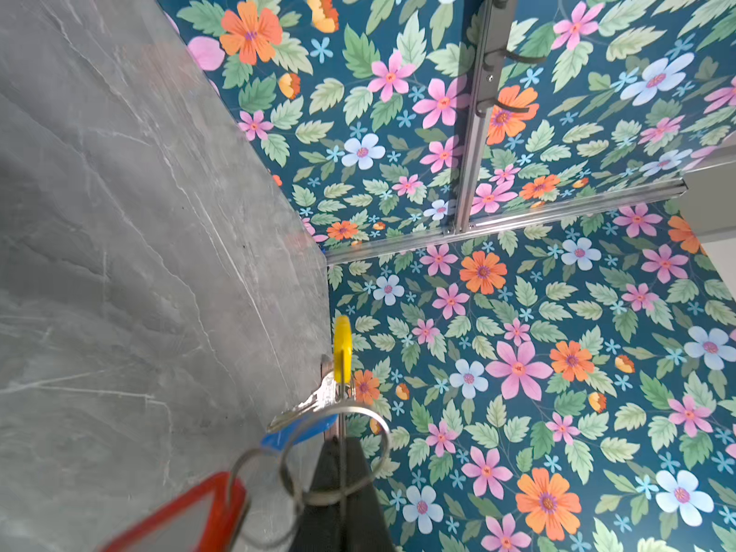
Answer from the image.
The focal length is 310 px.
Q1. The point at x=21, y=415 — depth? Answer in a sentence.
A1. From where the picture was taken, the point at x=21, y=415 is about 15.5 cm away.

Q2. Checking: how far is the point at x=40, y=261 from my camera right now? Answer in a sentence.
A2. The camera is separated from the point at x=40, y=261 by 17.6 cm.

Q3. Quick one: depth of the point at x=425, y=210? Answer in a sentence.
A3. In this image, the depth of the point at x=425, y=210 is roughly 83.5 cm.

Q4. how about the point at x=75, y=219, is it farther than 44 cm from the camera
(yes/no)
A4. No.

